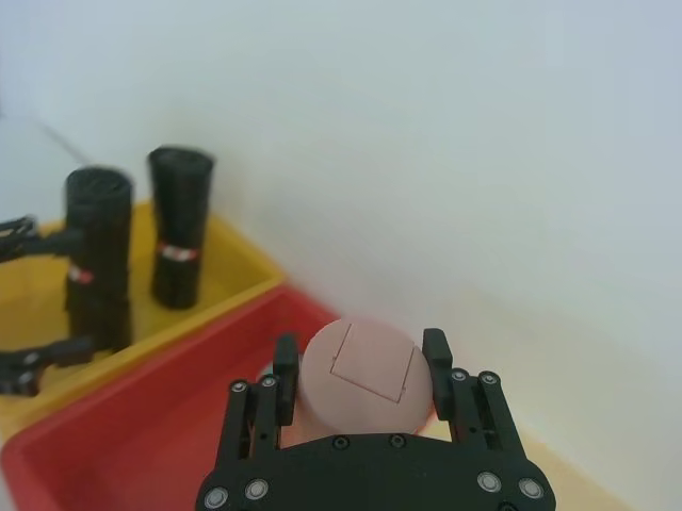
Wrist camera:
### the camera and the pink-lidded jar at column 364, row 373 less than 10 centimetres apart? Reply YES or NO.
NO

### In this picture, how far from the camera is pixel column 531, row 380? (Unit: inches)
12.3 inches

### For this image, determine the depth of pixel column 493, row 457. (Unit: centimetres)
10.0 centimetres

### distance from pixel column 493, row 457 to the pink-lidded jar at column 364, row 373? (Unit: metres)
0.048 metres

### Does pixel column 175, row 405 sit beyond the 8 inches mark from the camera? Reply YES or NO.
YES

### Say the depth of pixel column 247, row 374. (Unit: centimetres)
37.2 centimetres

